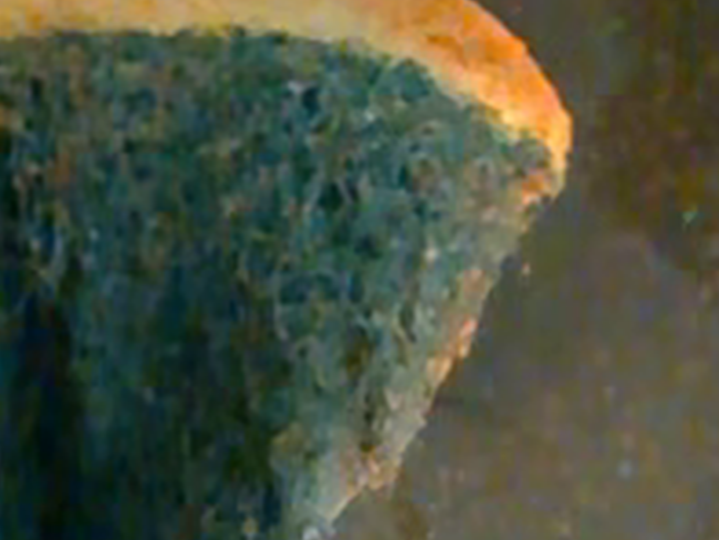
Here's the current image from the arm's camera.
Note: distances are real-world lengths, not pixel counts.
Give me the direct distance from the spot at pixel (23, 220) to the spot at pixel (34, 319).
0.6 cm
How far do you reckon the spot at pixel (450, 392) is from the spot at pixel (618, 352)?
2.1 cm
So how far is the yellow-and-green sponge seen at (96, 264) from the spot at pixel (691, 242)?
9.8 cm
